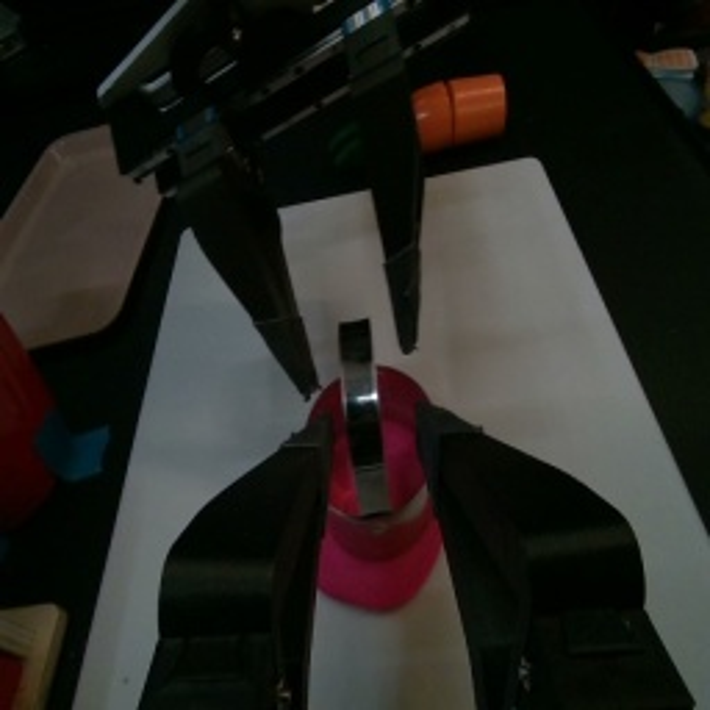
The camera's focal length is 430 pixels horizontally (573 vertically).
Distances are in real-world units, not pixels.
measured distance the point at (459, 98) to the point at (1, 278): 35.4 centimetres.
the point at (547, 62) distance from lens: 37.1 centimetres.
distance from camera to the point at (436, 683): 15.8 centimetres.
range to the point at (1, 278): 33.0 centimetres.
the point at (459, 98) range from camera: 28.7 centimetres.
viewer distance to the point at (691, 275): 23.5 centimetres.
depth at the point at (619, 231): 25.9 centimetres.
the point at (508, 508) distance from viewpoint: 8.0 centimetres.
